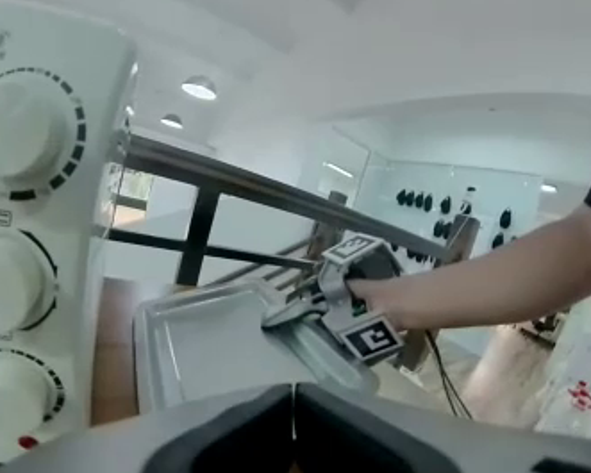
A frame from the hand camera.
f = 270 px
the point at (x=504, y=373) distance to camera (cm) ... 236.8
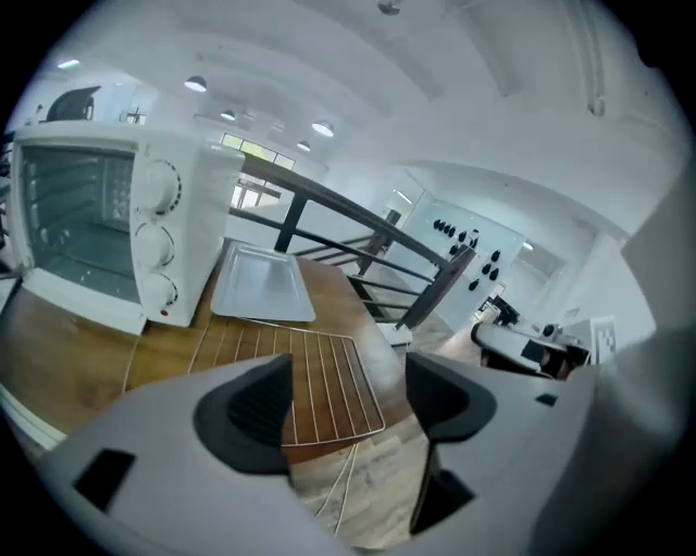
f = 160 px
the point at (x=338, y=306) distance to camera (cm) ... 47.9
